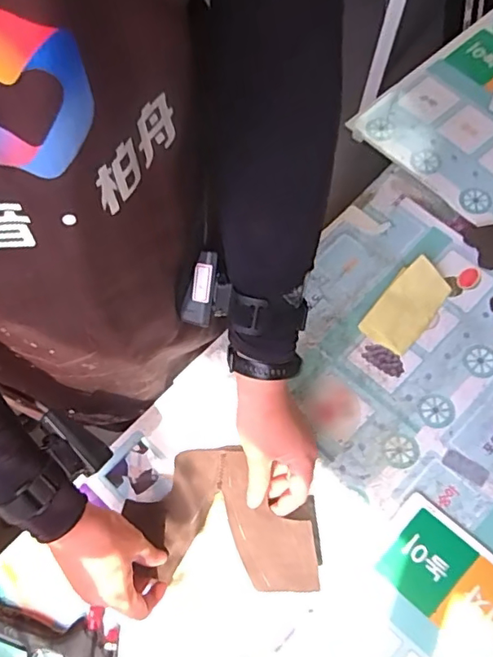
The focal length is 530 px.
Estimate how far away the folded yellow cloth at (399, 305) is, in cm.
62.4
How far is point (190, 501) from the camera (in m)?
0.52
